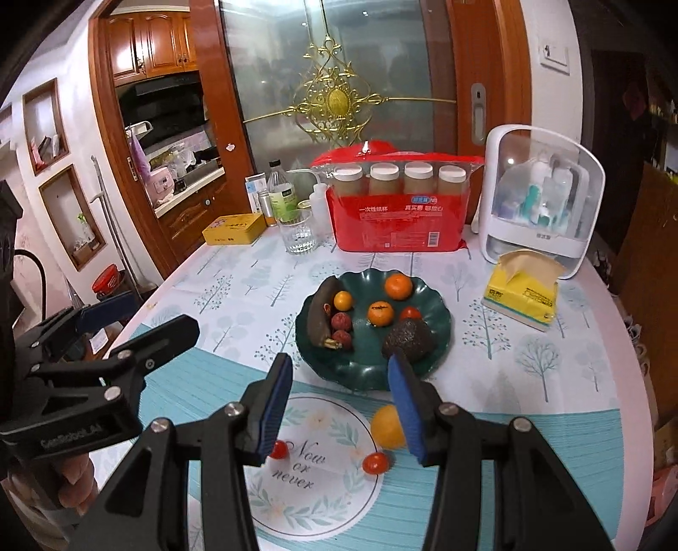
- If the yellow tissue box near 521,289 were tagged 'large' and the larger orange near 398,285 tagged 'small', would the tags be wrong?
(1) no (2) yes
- (1)
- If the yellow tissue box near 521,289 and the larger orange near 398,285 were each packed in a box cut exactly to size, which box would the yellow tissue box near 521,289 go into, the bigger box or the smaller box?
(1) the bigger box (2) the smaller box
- (1)
